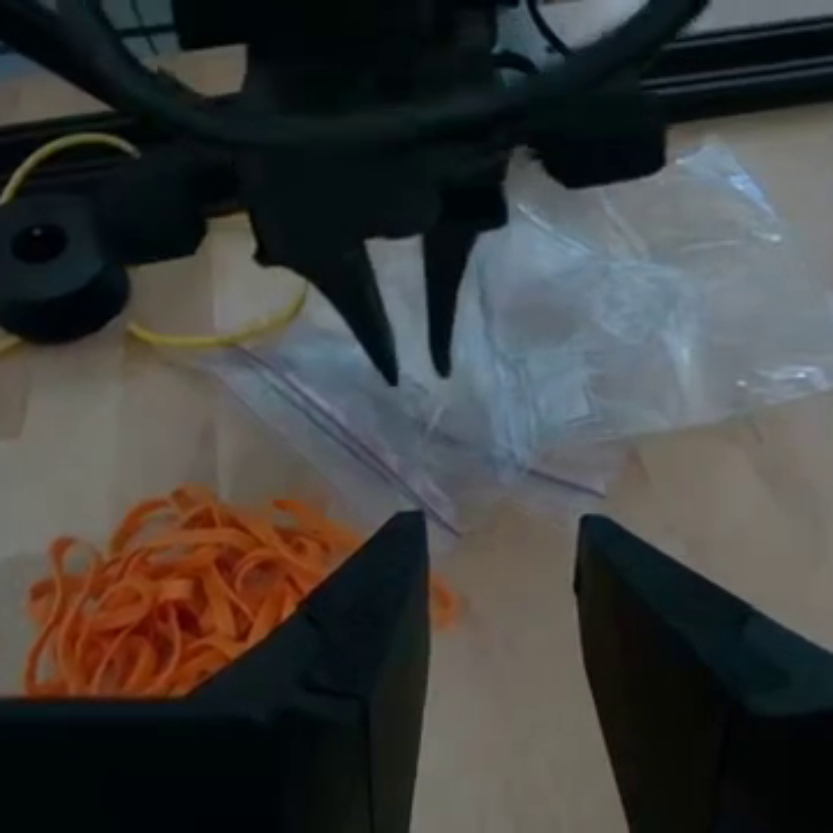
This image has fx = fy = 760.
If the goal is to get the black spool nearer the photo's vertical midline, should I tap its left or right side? left
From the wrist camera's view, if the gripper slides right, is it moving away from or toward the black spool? away from
